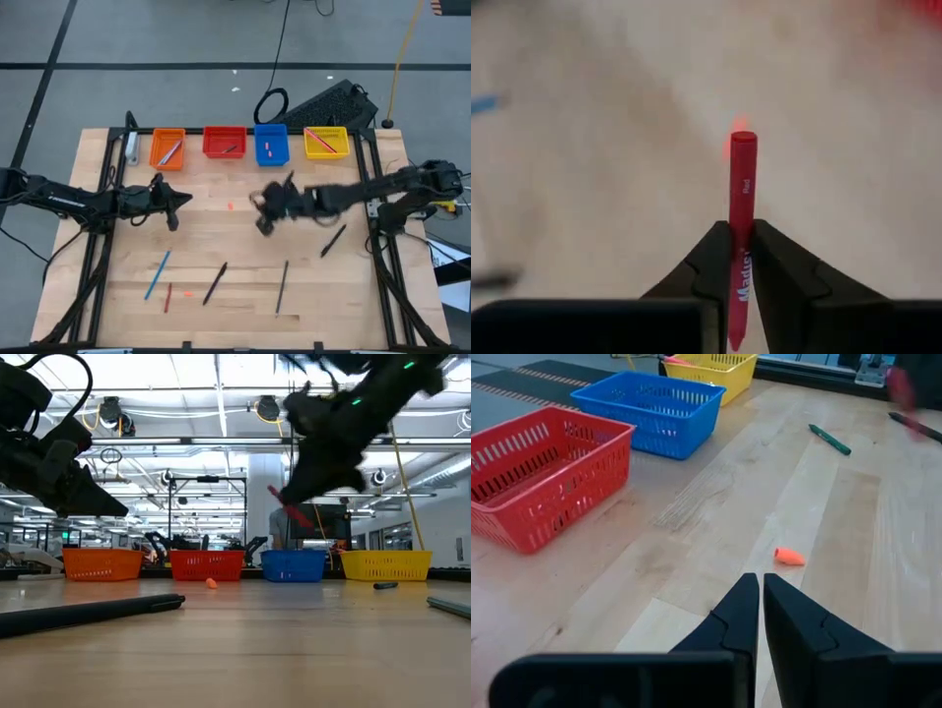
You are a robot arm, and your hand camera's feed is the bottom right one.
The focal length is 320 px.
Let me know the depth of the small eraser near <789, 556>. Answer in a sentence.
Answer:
Along the camera's viewing axis, the small eraser near <789, 556> is 9.8 inches out.
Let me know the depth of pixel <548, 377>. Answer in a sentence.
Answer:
Along the camera's viewing axis, pixel <548, 377> is 129.5 inches out.
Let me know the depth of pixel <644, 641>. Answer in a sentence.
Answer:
Along the camera's viewing axis, pixel <644, 641> is 7.9 inches out.
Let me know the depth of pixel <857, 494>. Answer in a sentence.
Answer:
Along the camera's viewing axis, pixel <857, 494> is 12.7 inches out.
